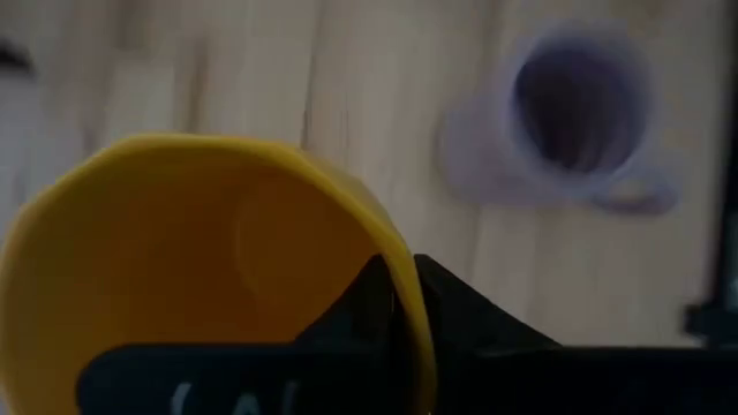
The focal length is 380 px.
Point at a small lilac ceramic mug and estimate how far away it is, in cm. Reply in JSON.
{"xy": [582, 114], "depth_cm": 22.0}
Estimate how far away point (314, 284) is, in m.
0.154
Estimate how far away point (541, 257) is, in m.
0.286
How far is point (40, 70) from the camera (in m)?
0.252
